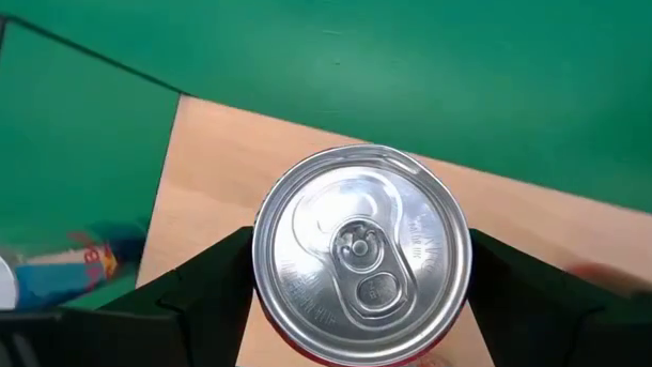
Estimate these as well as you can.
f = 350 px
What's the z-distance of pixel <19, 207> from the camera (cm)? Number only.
34.7

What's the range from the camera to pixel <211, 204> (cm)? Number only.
27.4

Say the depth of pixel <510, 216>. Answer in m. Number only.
0.223

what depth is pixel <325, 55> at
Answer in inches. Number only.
11.6

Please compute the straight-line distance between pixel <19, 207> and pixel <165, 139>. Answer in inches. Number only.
7.0

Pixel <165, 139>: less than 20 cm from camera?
no

